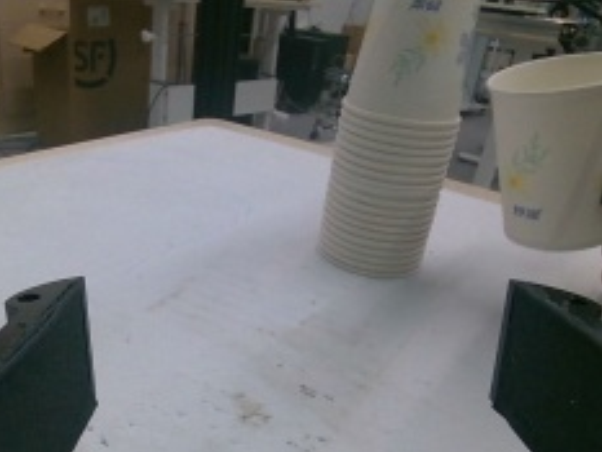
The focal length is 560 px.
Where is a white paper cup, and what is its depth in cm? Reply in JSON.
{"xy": [572, 99], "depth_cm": 23.7}
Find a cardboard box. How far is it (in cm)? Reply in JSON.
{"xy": [91, 55], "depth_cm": 238.4}
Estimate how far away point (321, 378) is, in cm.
26.3
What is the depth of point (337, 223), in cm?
36.2
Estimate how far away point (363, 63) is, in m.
0.32
